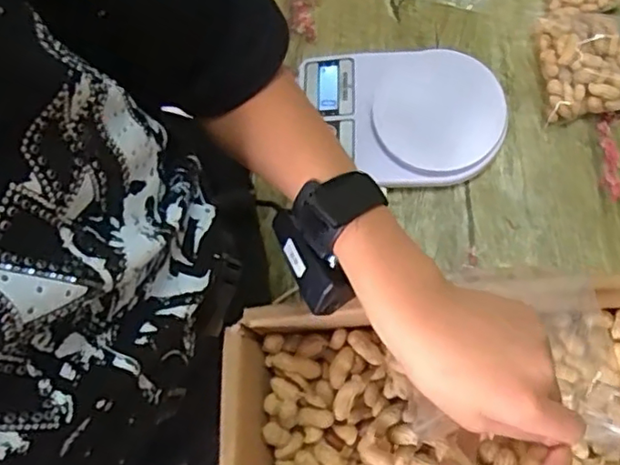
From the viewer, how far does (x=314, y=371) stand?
20.43 inches

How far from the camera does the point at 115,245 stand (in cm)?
30.5

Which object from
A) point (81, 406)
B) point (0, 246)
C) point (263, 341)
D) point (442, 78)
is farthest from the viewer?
point (442, 78)

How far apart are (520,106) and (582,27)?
11.3 centimetres

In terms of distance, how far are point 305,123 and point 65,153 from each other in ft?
0.488

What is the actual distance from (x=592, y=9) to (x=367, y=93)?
28.0 centimetres

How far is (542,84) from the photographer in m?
0.619

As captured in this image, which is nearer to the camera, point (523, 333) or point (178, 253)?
point (523, 333)

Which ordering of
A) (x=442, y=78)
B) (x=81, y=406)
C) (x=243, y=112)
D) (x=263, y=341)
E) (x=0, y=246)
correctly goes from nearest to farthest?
(x=0, y=246) < (x=81, y=406) < (x=243, y=112) < (x=263, y=341) < (x=442, y=78)

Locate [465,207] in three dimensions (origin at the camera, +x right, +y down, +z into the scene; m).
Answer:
(0.162, -0.025, 0.616)

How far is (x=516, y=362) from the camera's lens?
313 mm

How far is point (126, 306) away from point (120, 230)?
1.69 inches

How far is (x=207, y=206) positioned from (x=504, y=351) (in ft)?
0.684

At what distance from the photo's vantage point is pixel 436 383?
1.071ft

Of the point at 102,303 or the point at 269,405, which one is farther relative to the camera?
the point at 269,405

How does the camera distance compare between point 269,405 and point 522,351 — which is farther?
point 269,405

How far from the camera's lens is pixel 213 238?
45.0 centimetres

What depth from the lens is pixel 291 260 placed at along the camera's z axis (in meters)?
0.399

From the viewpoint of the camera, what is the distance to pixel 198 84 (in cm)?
37.7

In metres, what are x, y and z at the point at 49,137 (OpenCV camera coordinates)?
(-0.099, -0.038, 0.251)

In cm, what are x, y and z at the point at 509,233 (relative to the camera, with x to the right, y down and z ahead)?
(20.3, 0.2, 59.9)

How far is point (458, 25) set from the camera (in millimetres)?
669

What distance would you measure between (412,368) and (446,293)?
4.4 cm
